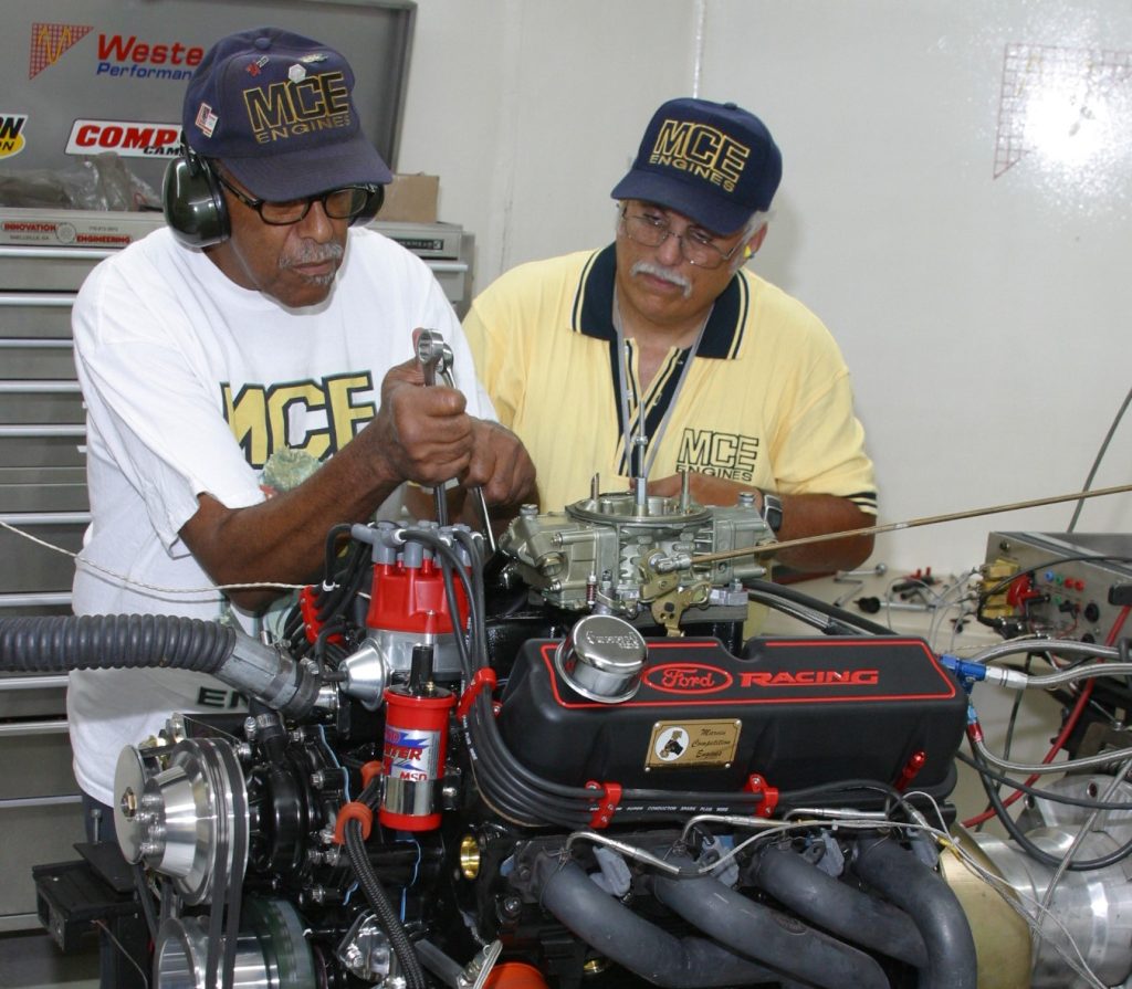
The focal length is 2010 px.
farther target (the red msd ignition coil at (415, 748), the navy baseball cap at (280, 115))	the navy baseball cap
the man wearing yellow polo shirt z-depth	2.4 m
point-to-point distance the man wearing yellow polo shirt at (681, 349)–the black framed eyeglasses at (301, 207)	0.6 m
the man wearing white t-shirt depth value	2.0 m
the black framed eyeglasses at (301, 207) z distance from camera	1.9 m
real distance the red msd ignition coil at (415, 748) to the navy baseball cap at (280, 115)	0.7 m
